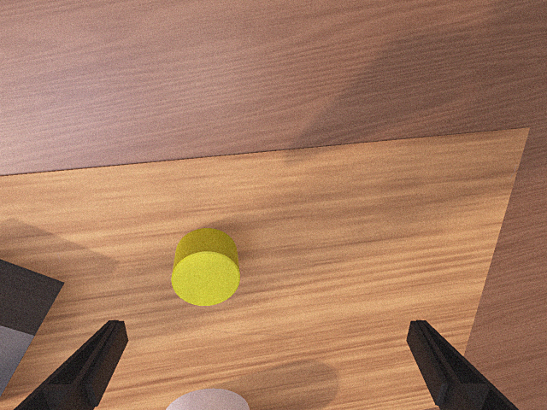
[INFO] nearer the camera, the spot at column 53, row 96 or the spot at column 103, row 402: the spot at column 53, row 96
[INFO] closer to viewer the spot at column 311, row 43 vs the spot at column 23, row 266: the spot at column 311, row 43
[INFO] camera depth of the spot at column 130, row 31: 16.6 cm
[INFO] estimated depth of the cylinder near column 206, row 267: 19.7 cm
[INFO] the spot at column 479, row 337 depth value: 30.9 cm
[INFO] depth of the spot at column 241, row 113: 19.1 cm
